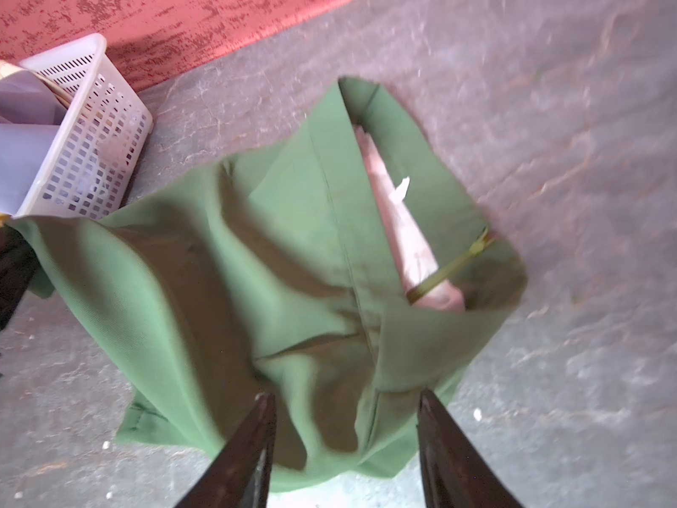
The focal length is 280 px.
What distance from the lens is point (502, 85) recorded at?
25.4 cm

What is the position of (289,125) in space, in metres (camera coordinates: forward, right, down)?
(0.342, -0.059, -0.145)

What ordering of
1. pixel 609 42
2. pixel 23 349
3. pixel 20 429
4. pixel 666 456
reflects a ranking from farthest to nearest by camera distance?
pixel 23 349 > pixel 20 429 > pixel 609 42 > pixel 666 456

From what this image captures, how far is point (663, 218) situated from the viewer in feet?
0.61

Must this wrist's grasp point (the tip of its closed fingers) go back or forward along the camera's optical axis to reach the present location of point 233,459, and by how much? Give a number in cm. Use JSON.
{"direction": "back", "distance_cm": 2.8}

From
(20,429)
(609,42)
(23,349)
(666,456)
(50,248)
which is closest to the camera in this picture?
(666,456)

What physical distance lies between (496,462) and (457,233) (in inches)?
5.85

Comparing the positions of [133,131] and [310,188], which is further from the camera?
[133,131]

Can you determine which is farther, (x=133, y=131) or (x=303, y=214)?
(x=133, y=131)

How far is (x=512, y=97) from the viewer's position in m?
0.25

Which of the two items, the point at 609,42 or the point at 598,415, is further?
the point at 609,42

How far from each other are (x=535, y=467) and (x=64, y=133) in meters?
0.52

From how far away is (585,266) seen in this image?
0.20 m

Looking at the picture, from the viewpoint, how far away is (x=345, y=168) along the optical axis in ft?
0.80

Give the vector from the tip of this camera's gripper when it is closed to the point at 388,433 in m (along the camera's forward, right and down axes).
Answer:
(0.078, 0.029, 0.052)

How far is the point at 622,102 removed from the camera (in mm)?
213

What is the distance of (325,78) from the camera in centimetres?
34.1

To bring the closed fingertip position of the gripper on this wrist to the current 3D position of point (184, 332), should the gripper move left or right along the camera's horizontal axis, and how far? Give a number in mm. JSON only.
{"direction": "left", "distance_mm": 116}

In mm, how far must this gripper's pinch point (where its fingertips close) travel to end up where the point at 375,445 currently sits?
100

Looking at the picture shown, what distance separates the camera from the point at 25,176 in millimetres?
334

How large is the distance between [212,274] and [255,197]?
0.08m

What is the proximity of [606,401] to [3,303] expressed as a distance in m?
0.41

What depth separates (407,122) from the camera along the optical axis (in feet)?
0.87

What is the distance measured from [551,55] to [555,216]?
0.14 meters

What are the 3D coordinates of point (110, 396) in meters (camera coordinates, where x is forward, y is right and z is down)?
(0.330, -0.259, 0.150)

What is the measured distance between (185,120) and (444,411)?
1.605 ft

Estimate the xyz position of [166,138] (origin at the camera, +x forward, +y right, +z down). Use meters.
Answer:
(0.432, -0.260, -0.164)
